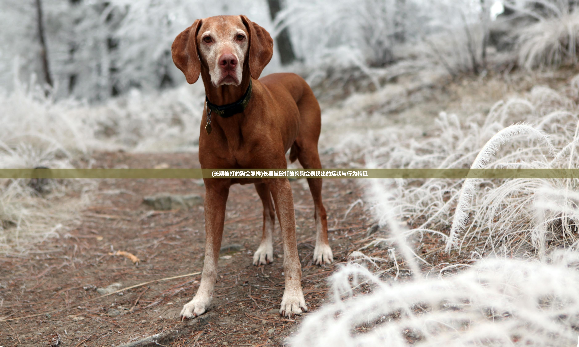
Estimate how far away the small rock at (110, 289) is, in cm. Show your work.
Edges: (98, 292), (121, 284)
Physical span ≈ 18.1 cm
Span in pixels = √((121 − 98)² + (292 − 284)²) = 24 px
Focal length ≈ 400 px
Depth = focal length × physical span ÷ span in pixels = 400 × 18.1 ÷ 24 = 301.7 cm
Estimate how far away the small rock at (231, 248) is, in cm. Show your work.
Edges: (220, 250), (243, 246)
Physical span ≈ 20.3 cm
Span in pixels = √((243 − 220)² + (250 − 246)²) = 23 px
Depth = focal length × physical span ÷ span in pixels = 400 × 20.3 ÷ 23 = 353.0 cm
